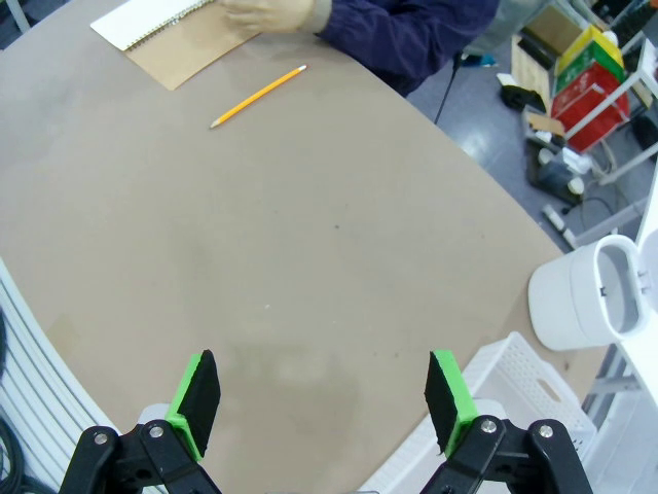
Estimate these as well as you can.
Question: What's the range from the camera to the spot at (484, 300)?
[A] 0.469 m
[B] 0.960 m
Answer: A

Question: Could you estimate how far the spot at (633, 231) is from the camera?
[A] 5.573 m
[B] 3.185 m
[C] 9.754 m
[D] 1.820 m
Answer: D

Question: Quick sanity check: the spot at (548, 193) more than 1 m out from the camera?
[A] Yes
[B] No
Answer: A

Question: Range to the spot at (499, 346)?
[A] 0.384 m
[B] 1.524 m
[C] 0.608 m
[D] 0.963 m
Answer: A

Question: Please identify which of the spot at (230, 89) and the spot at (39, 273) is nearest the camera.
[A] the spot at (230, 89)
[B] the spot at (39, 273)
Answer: B

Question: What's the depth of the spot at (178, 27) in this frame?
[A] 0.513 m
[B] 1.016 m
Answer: A

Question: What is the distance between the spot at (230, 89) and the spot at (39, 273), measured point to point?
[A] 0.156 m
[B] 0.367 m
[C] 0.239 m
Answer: B

